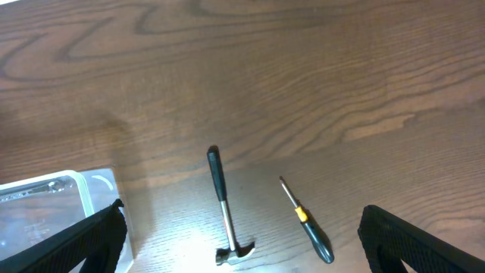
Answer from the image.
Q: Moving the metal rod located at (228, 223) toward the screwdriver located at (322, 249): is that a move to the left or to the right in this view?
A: right
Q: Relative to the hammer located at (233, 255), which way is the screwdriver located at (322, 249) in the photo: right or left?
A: right
